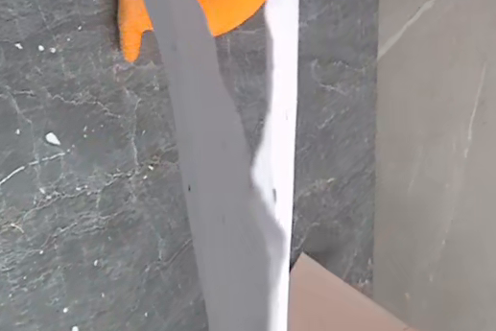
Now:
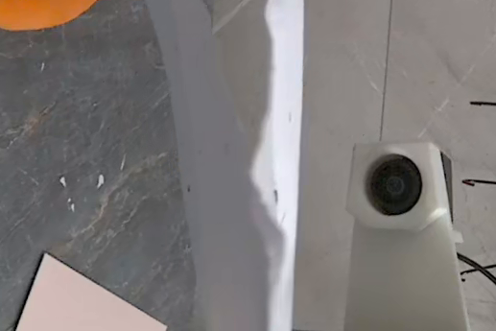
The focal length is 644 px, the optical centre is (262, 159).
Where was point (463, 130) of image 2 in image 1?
out of view
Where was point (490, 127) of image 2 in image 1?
out of view
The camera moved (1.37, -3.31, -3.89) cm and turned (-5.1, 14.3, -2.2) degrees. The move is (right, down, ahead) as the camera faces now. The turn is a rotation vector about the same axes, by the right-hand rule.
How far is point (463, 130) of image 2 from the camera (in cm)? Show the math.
Match in image 1: out of view, so can't triangulate
Depth ≈ 68.6 cm
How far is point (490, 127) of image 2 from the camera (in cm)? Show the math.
Match in image 1: out of view, so can't triangulate
Depth ≈ 67.5 cm
